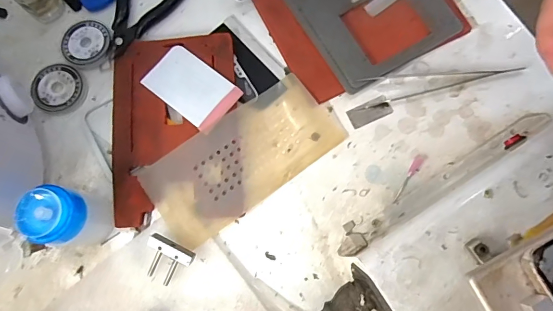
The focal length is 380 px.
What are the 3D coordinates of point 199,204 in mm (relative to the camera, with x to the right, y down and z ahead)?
(-64, 41, 323)

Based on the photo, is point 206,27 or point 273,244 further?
point 206,27

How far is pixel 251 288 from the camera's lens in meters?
0.31

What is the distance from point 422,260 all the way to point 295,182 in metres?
0.13

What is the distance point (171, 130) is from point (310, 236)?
15.0 centimetres

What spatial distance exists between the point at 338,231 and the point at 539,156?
0.505 ft

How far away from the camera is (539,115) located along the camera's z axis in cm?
34.3

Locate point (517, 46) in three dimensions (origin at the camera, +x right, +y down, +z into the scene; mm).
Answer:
(225, -101, 358)

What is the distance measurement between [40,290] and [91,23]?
0.787 ft

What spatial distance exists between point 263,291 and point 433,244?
0.14 metres

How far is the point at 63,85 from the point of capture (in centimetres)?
34.8

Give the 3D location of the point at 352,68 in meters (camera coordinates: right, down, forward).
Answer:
(0.069, -0.078, 0.347)

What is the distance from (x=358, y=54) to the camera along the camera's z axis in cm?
35.2

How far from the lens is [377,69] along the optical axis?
13.64 inches

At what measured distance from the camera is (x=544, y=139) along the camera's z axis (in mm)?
258

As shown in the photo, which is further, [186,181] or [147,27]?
[147,27]

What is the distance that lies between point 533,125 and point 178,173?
314mm

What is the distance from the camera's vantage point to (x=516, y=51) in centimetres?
35.7

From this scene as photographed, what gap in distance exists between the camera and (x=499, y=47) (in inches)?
14.19

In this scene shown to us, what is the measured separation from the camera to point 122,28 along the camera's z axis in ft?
1.18

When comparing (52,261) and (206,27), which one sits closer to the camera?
(52,261)
